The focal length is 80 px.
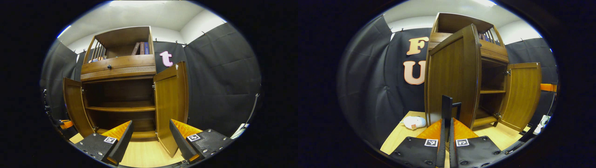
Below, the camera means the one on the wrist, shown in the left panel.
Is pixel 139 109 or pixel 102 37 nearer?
pixel 139 109

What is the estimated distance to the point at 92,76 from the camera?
0.393 m

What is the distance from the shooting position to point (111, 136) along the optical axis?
7.4 centimetres

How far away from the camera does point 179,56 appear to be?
1.096m

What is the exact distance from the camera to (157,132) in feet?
1.532

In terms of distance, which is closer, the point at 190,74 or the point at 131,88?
the point at 131,88

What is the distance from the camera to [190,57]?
105.7cm

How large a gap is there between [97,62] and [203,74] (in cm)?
122.7

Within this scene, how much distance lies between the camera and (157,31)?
54.82 inches

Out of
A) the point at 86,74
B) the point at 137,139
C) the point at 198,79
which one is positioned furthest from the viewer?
the point at 198,79

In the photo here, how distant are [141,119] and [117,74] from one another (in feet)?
2.348

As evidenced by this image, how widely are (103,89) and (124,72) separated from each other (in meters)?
0.578

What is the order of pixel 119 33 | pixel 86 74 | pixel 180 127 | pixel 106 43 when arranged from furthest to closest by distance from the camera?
pixel 106 43
pixel 119 33
pixel 86 74
pixel 180 127

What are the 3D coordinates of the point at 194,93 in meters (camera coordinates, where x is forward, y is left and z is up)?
(1.014, -0.704, -0.129)

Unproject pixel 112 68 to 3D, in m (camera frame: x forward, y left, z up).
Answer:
(0.418, 0.233, 0.129)

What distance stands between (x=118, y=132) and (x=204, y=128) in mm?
1216

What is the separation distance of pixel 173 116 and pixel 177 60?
3.618ft

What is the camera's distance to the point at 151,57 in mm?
451

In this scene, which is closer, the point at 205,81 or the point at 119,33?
the point at 119,33

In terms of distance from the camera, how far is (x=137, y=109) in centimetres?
47.2

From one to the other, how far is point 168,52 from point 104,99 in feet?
3.995

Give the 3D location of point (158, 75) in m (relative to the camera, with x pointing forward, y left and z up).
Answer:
(0.358, -0.045, 0.057)

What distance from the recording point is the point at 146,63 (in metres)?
0.443
